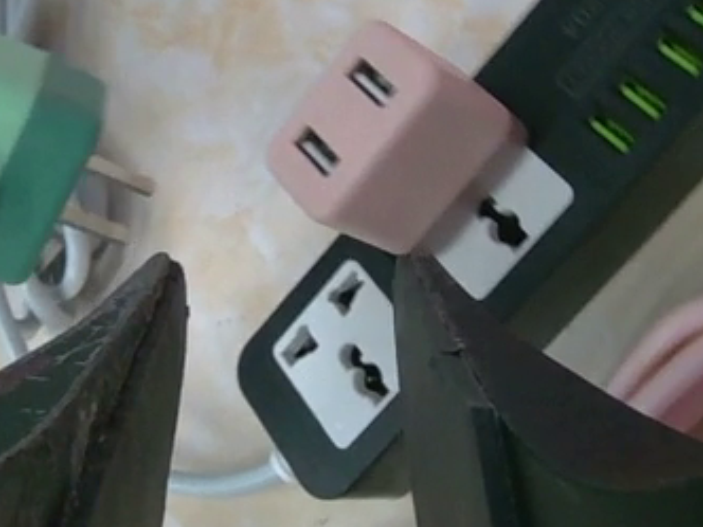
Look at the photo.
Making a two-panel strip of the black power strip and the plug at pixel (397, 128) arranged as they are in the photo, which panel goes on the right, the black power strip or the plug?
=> the black power strip
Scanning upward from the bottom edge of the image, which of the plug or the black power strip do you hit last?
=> the black power strip
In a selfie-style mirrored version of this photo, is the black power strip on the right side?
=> no
